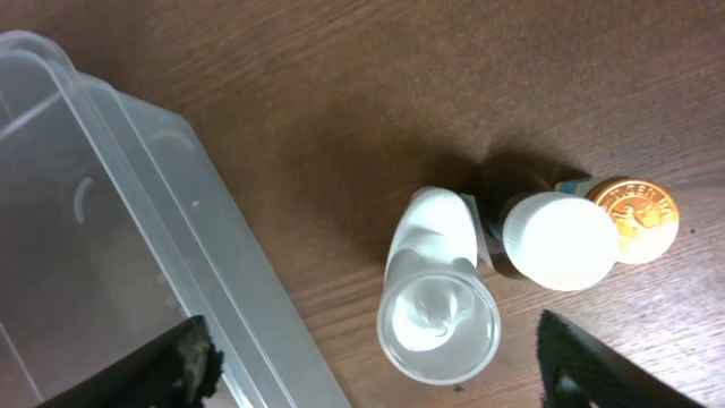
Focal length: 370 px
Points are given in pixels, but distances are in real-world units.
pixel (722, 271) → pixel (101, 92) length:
13.2 inches
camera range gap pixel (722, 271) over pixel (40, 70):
2.1 inches
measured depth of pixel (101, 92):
6.3 inches
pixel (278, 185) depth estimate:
9.4 inches
